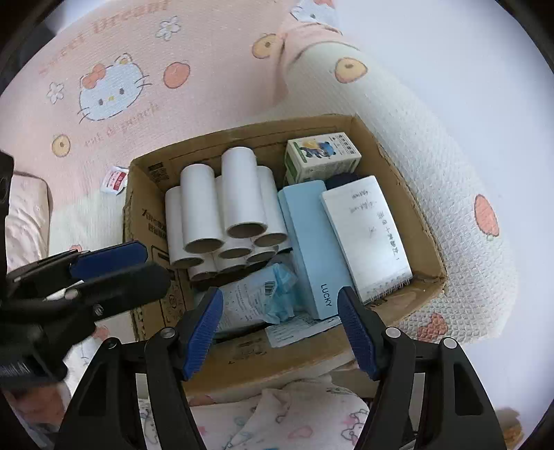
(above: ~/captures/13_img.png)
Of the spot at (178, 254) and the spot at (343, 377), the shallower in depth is the spot at (178, 254).
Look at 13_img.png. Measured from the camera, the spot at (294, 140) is 22.6 centimeters away.
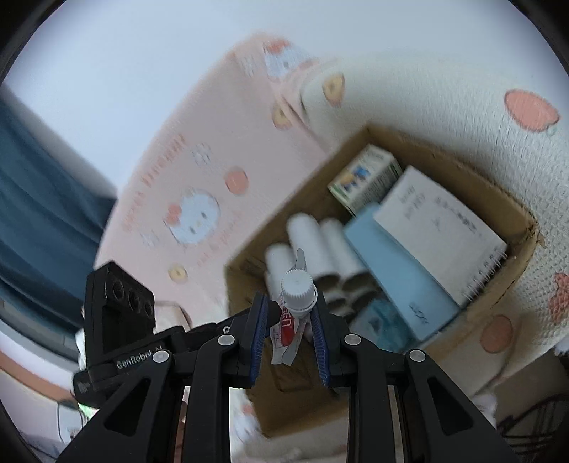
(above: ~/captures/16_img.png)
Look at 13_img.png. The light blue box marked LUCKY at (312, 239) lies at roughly 21.9 centimeters from the camera.
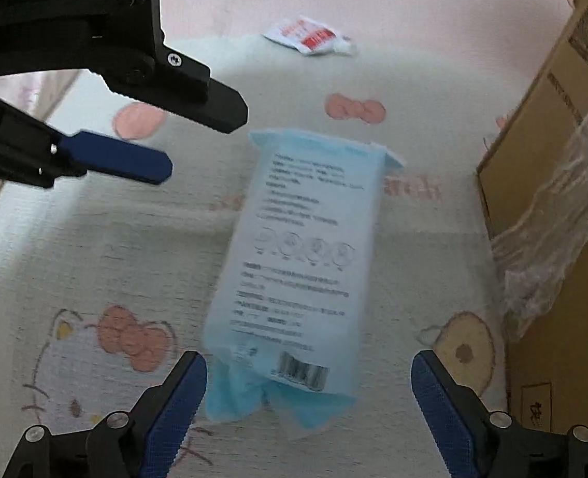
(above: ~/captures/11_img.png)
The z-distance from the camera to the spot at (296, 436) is 14.8 centimeters.
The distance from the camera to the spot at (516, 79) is 32.2 centimeters.
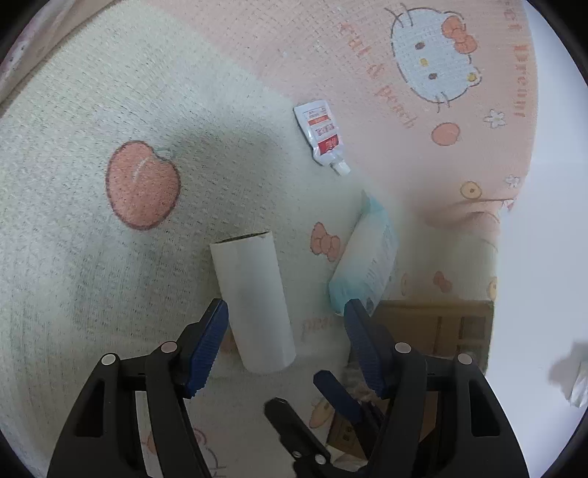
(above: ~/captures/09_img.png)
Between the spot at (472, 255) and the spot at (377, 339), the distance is 52.7 centimeters.
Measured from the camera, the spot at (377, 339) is 7.9 centimeters away.
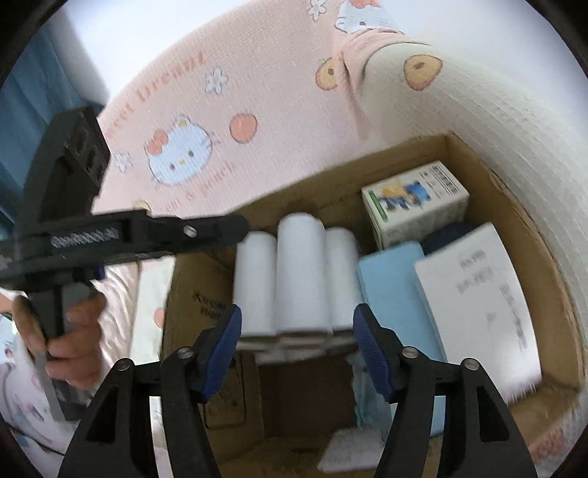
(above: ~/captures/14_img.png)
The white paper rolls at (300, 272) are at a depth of 19.3 centimeters.
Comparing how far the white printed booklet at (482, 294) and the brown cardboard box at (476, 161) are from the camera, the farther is the brown cardboard box.
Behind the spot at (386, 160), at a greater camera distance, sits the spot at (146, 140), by 20.2 centimeters.
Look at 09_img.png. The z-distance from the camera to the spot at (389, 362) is 6.8 centimeters.
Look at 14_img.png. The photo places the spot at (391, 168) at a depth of 20.4 centimeters.
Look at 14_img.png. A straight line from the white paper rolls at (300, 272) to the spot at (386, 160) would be 13.8 centimeters long.
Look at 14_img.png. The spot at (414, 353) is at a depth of 6.9 centimeters.
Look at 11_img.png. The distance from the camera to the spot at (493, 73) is 32.1 centimeters.
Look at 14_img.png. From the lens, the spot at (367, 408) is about 18.4 centimeters away.
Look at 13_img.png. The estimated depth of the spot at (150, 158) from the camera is 19.8 centimeters.
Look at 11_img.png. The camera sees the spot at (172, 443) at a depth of 6.9 centimeters.
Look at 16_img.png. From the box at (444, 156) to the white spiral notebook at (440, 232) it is 7.2 centimeters.
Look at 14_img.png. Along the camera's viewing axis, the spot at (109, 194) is 46.8 centimeters out.
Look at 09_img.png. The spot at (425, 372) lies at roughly 5.8 centimeters from the camera.
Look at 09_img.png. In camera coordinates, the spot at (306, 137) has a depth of 22.3 centimeters.
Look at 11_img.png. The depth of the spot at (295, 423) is 15.1 centimeters.
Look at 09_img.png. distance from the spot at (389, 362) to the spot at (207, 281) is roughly 12.8 centimeters
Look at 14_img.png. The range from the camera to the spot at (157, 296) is 50.0 centimeters.
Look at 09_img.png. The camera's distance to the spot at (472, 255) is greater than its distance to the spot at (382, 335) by 33.2 centimeters.
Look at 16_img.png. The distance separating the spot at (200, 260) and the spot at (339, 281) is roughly 57.2 centimeters.
